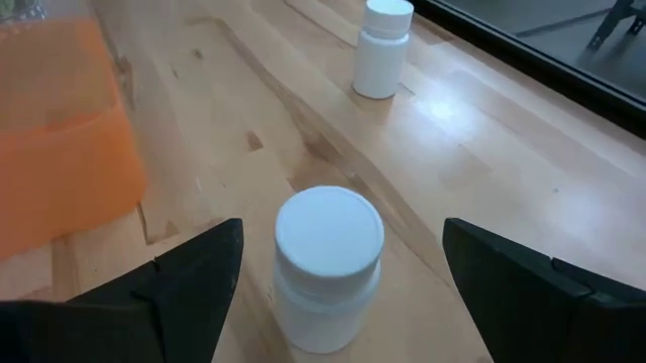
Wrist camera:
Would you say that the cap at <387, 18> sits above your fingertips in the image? yes
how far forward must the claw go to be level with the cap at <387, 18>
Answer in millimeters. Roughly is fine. 163 mm
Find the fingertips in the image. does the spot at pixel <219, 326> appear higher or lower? lower
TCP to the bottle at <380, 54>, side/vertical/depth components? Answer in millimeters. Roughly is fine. 35 mm to the right, 58 mm up, 175 mm forward
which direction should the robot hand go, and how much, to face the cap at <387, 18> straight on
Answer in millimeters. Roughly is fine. 36 mm to the right, 82 mm up
